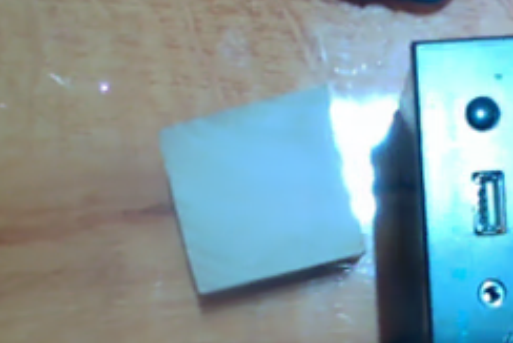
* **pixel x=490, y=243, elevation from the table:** 8.1 centimeters
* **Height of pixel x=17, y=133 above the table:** 0.0 centimeters
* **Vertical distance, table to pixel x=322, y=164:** 5.1 centimeters
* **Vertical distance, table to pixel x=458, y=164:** 8.1 centimeters
